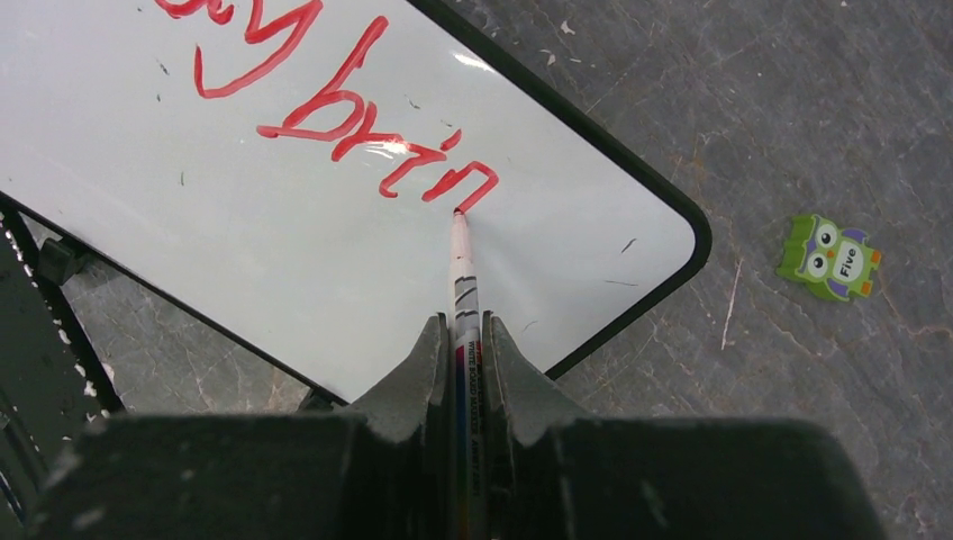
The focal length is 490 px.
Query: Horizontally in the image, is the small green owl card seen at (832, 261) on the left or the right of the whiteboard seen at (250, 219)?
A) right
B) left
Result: A
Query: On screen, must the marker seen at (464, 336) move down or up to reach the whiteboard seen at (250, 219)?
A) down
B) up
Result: B
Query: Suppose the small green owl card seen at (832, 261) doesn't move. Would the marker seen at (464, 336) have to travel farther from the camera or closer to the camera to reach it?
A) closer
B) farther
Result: B
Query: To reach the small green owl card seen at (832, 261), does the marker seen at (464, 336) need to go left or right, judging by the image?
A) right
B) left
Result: A
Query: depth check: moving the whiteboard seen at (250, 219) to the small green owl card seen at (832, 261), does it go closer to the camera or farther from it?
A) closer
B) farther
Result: B
